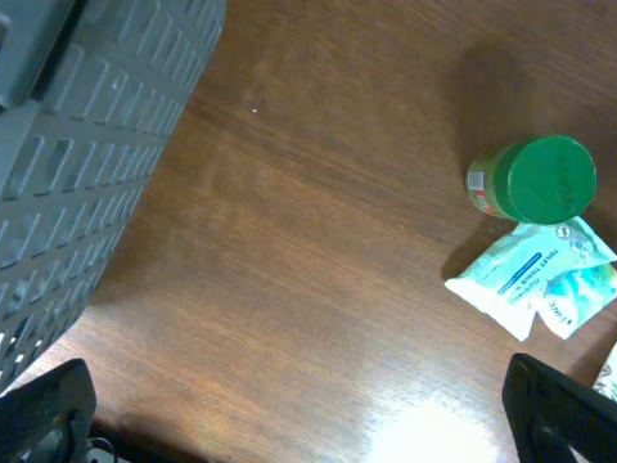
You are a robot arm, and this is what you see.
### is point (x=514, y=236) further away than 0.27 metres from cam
Yes.

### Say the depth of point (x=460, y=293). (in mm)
391 millimetres.

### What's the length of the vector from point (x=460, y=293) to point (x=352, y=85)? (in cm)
21.6 centimetres.

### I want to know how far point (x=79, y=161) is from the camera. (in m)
0.201 metres.

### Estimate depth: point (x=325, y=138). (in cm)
38.4 centimetres.

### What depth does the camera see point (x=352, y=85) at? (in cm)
37.9 centimetres.

